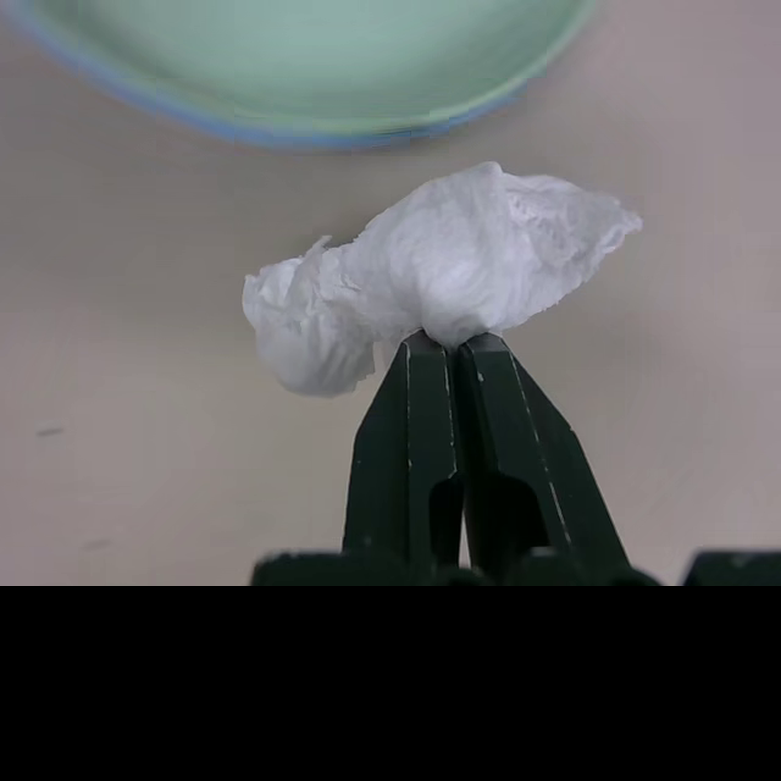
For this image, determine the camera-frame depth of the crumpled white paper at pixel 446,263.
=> Maybe 8.8 cm.
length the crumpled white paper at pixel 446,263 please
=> Estimated 8.1 cm.
